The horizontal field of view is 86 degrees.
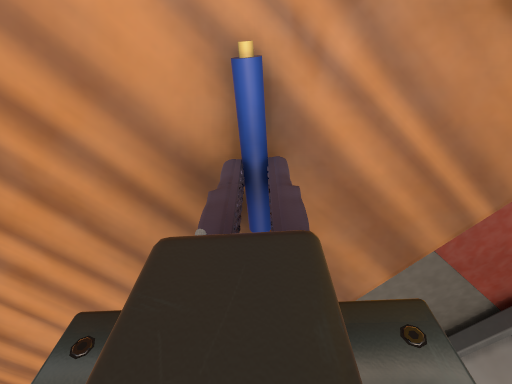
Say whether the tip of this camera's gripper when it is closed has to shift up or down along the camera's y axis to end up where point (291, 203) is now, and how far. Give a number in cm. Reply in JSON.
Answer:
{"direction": "down", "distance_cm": 1.8}

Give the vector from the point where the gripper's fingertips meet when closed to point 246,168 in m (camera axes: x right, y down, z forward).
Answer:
(-0.006, -0.001, -0.005)

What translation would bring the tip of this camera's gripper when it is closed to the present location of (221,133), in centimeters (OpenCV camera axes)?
(-2.2, -2.4, 0.4)

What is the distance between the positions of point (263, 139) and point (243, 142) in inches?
0.45

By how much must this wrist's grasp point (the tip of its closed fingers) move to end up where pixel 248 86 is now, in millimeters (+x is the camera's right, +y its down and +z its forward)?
(-4, -40, -30)

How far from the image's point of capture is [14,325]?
0.273 m

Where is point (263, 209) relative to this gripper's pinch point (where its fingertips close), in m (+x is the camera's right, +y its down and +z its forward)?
(0.005, 0.025, 0.008)

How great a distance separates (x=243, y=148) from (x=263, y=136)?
0.044 feet

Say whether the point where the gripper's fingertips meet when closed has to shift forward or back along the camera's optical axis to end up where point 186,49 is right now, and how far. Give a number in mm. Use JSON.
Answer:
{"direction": "back", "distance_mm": 20}

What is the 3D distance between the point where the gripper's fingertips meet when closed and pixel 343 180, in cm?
6.4

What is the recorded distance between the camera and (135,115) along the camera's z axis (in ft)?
0.546

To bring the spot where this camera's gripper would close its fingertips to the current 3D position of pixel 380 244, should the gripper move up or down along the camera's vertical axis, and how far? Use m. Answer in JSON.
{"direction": "down", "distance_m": 0.055}

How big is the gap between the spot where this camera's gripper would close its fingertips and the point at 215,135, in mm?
34

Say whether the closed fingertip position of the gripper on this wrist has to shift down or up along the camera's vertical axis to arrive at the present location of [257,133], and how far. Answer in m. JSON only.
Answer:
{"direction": "up", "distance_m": 0.019}

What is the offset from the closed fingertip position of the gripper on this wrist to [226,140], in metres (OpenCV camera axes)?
(-0.019, -0.020, 0.006)

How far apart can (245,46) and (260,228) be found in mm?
108

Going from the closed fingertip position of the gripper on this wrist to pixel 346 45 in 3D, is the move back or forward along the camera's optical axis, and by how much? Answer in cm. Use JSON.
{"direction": "back", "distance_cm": 2.1}

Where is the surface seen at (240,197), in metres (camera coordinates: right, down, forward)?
(-0.008, 0.003, 0.143)

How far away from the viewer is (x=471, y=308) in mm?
1413

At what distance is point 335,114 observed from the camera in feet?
0.543
